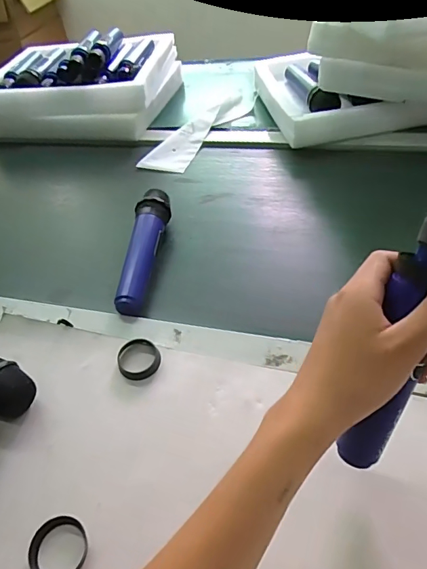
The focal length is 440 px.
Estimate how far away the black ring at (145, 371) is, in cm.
44.4
